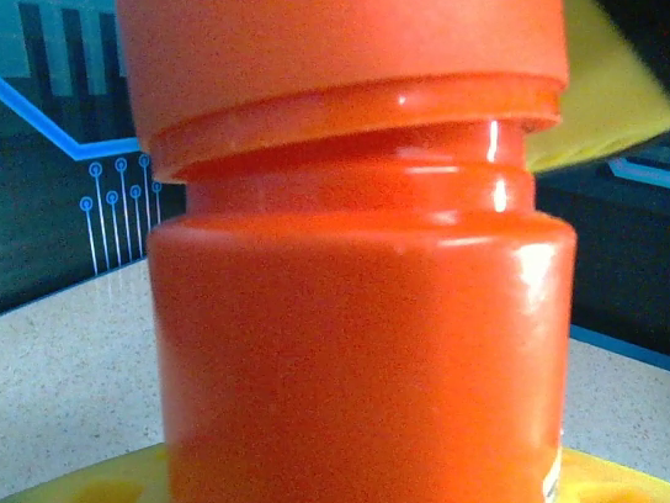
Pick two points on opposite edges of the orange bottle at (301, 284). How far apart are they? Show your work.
True size ≈ 4.6 cm
Edge pixels: (153, 284), (570, 284)
Size in the image = 570 - 153 = 417 px
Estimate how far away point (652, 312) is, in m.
0.611
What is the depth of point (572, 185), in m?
0.601
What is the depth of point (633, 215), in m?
0.582
